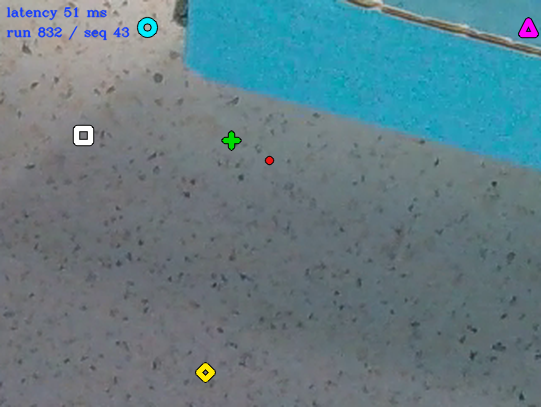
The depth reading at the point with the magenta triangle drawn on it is 106 mm.
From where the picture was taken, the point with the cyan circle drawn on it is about 234 mm away.
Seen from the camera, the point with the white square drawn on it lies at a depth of 241 mm.
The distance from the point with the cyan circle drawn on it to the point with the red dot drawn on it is 66 mm.
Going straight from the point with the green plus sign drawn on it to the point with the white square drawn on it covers 55 mm.
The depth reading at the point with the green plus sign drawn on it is 241 mm.
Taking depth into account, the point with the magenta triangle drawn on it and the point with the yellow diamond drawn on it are 189 mm apart.
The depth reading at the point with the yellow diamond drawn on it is 257 mm.
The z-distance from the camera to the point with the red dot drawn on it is 242 mm.
